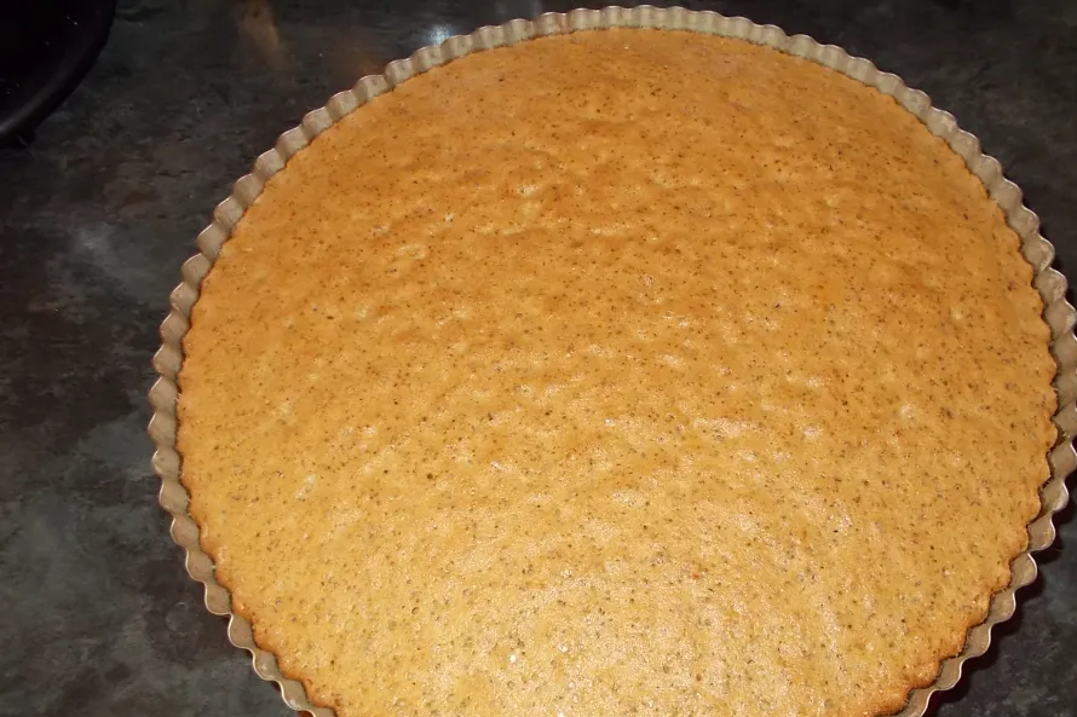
the golden brown cake crust at (614, 411) camera distance = 43 centimeters
